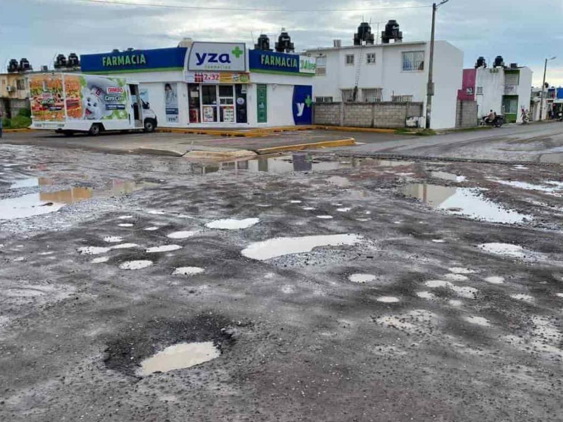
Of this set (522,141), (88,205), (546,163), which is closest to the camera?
(88,205)

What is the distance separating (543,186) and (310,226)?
7052 millimetres

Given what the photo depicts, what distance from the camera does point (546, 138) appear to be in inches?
1180

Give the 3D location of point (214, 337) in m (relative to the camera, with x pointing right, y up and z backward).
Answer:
(-0.52, -0.99, -4.17)

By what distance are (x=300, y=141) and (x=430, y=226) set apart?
16.7 meters

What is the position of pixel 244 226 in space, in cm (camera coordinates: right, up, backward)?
(-55, -23, -804)

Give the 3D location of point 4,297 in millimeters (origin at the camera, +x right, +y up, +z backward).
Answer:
(-2590, -811, -5068)

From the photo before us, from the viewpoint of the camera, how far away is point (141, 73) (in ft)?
114

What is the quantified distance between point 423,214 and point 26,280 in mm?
6126

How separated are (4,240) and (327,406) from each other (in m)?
5.70

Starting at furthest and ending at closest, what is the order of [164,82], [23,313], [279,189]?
1. [164,82]
2. [279,189]
3. [23,313]

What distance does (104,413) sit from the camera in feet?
10.4

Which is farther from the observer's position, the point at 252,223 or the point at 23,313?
the point at 252,223

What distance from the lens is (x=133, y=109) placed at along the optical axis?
2926cm

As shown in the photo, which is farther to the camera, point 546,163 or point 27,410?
point 546,163

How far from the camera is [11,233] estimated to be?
763 cm

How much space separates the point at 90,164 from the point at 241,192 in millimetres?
7259

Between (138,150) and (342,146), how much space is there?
9135 millimetres

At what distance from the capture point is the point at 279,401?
3268 millimetres

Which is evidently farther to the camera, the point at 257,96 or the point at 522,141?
the point at 257,96

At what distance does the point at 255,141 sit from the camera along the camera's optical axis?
24.5 m

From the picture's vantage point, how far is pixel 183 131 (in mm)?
31676

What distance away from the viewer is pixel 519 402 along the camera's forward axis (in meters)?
3.20
